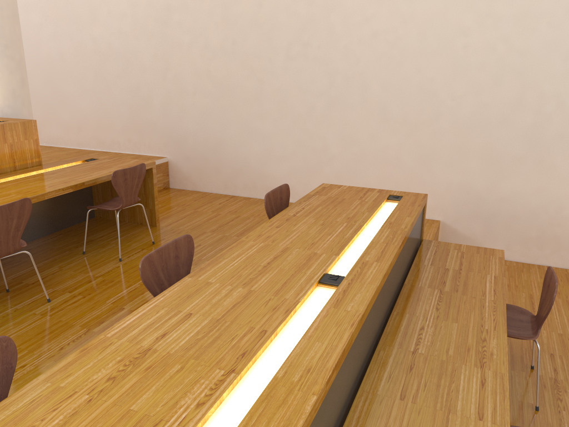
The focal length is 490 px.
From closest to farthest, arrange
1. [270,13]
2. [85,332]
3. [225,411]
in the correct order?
[225,411] → [85,332] → [270,13]

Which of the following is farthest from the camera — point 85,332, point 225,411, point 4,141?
point 4,141

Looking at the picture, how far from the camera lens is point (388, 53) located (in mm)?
4591

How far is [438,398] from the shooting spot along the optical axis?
5.91 ft

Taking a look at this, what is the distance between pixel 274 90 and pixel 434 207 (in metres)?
2.00

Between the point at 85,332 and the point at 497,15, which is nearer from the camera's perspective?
the point at 85,332

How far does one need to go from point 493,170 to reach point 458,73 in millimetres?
939

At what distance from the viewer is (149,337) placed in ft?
5.25

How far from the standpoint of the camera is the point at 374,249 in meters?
2.37

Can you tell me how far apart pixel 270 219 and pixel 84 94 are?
433 cm

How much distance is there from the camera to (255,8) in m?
4.96

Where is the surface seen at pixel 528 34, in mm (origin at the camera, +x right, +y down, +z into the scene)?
(2042, -1498, 4120)

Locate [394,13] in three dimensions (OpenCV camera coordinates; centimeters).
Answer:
(100, -182, 448)

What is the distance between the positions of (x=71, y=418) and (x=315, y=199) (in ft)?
7.23

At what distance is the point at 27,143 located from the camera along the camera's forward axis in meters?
4.06

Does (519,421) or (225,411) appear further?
(519,421)

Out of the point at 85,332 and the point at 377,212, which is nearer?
the point at 85,332

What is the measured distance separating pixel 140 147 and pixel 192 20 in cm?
164

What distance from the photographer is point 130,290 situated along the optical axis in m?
3.28

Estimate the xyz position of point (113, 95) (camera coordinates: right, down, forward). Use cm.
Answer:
(-206, -141, 592)

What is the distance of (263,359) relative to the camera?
1524mm

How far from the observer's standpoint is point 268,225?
8.88 ft

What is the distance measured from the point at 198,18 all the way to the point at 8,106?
2089 mm
